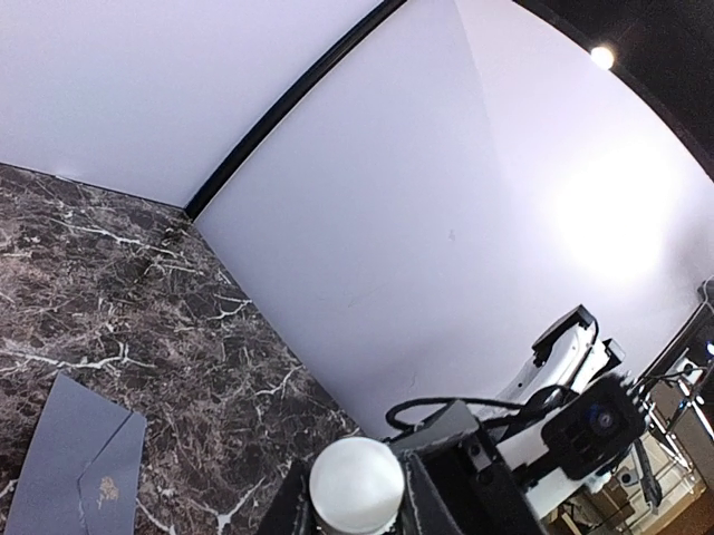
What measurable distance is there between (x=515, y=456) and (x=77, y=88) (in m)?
0.731

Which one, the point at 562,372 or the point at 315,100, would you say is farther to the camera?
the point at 315,100

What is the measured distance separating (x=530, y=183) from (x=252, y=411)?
0.664 metres

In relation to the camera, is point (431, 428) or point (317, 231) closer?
point (431, 428)

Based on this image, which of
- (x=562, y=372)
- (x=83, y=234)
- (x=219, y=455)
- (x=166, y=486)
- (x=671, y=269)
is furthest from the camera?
(x=671, y=269)

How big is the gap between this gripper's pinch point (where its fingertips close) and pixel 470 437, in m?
0.117

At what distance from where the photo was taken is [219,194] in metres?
0.932

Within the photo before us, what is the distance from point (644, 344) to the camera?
2.022 ft

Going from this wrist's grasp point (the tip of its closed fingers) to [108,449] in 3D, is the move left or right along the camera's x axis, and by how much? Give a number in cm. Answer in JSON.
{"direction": "left", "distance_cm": 23.0}

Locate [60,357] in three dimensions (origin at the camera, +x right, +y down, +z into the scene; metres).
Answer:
(-0.303, 0.093, 0.319)

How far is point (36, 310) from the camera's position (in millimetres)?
329

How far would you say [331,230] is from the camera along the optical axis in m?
0.834

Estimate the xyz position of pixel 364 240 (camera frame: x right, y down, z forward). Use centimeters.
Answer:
(3.5, -6.2, 81.0)

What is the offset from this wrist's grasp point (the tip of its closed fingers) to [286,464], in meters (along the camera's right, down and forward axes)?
(-0.087, 0.215, 0.386)

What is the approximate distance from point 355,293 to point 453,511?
64.7cm

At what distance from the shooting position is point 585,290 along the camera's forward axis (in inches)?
26.21

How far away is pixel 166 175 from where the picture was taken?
0.781 m

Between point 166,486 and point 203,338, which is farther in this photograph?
point 203,338

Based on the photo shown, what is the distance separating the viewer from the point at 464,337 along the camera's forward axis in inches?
29.05

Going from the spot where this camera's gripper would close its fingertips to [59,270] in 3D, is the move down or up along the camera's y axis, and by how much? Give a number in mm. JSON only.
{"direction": "up", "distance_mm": 53}

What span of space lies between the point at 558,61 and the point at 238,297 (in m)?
0.874

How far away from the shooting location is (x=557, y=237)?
68.8 centimetres

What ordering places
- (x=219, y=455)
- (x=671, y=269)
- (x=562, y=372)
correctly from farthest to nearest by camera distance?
(x=671, y=269) > (x=219, y=455) > (x=562, y=372)

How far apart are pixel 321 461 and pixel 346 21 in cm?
95.6

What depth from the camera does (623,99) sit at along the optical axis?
0.639m

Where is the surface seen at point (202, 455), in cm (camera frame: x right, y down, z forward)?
(-16.6, 21.2, 38.2)

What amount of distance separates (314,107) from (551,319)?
711 mm
